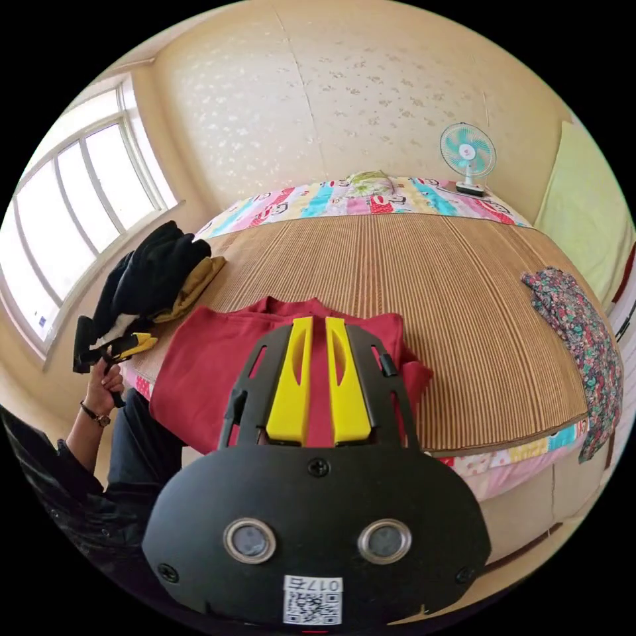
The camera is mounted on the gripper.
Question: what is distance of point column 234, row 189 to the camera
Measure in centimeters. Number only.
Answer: 133.4

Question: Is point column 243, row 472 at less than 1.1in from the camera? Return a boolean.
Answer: False

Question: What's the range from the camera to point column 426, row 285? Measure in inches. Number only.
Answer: 15.5

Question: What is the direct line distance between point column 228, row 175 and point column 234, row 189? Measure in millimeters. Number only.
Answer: 141

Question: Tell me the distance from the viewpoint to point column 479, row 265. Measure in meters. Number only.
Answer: 0.404

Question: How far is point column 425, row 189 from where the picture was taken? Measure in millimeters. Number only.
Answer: 873

